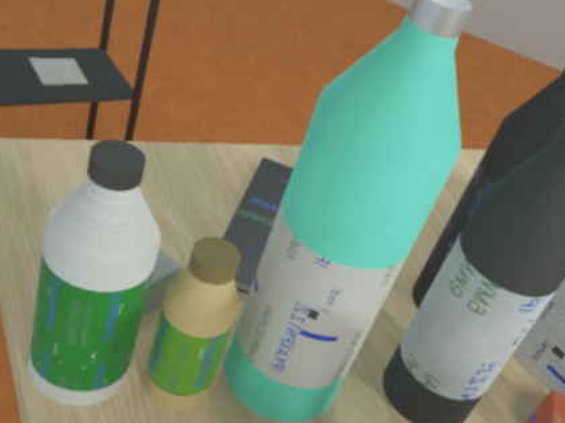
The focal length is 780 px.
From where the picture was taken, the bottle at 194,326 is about 19.3 inches away.
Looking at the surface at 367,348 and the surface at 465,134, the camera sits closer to the surface at 367,348.
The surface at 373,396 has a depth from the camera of 23.6 inches.
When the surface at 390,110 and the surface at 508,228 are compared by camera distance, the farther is the surface at 508,228.
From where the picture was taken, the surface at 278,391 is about 21.2 inches away.
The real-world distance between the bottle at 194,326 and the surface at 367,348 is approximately 7.8 inches.
